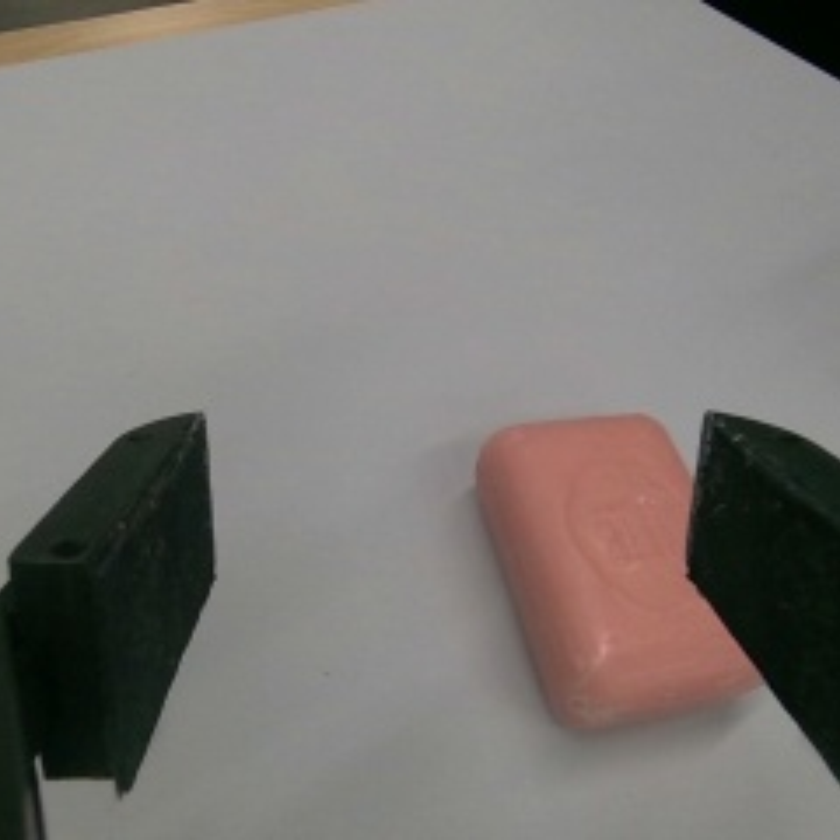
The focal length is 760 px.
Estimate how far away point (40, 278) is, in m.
0.259
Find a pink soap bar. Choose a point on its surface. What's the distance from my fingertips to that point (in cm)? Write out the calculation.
Where the fingertips would meet: at (440, 463), depth ~ 11.2 cm
Pink soap bar: at (586, 481), depth ~ 19.4 cm
Ahead = object depth - fingertip depth = 19.4 - 11.2 = 8.2 cm
Right of the fingertips ~ 4.5 cm
Down from the fingertips ~ 0.9 cm
Total distance = sqrt(ahead**2 + right**2 + down**2) = sqrt(8.2**2 + 4.5**2 + 0.9**2) = 9.4 cm
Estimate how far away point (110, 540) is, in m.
0.071
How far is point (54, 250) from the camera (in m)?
0.269
